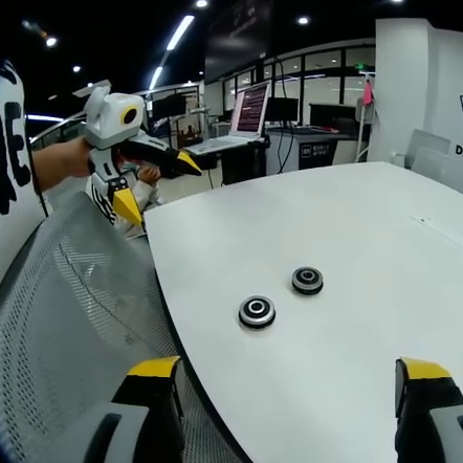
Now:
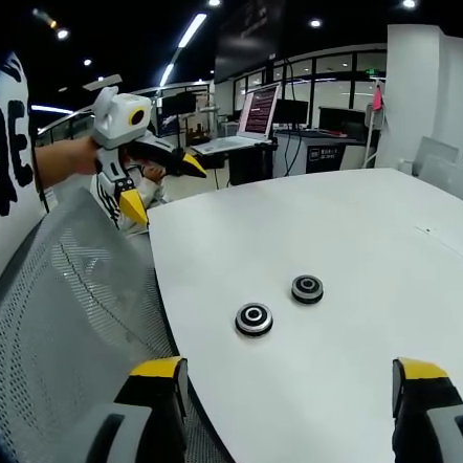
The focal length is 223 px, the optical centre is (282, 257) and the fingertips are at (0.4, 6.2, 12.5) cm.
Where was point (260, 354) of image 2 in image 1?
[263, 347]
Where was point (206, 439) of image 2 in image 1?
[216, 436]
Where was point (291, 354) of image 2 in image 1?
[293, 347]
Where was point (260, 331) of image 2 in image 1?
[263, 323]
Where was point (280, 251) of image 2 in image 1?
[278, 246]
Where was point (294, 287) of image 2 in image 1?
[295, 279]
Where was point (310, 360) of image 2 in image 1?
[314, 351]
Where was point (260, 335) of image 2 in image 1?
[263, 327]
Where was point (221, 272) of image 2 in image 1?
[221, 269]
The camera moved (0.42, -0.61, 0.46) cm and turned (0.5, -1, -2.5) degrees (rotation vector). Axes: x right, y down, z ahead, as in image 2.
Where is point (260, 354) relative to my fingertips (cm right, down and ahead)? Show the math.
Same point in image 1: (263, 347)
Lens distortion: small
Without the rotation = (263, 347) rotated by (-0.5, 1, 2.5) degrees = (263, 348)
Disparity in y = 348 - 354 = -6 px, too small to triangulate
Depth by eye ≈ 22.8 cm
Right of the camera ≈ -2.4 cm
Down from the camera ≈ 10.7 cm
From the fingertips = (right, down, depth) - fingertips = (-2.4, 10.7, 22.8) - (0.4, 6.2, 12.5) = (-2.8, 4.5, 10.3) cm
Between the fingers? no
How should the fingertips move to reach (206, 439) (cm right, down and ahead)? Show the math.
Same point in image 1: (216, 436)
Lens distortion: too large to triangulate
Depth by eye ≈ 16.0 cm
Right of the camera ≈ -7.7 cm
Down from the camera ≈ 18.5 cm
From the fingertips = (right, down, depth) - fingertips = (-7.7, 18.5, 16.0) - (0.4, 6.2, 12.5) = (-8.1, 12.3, 3.5) cm
Between the fingers? no
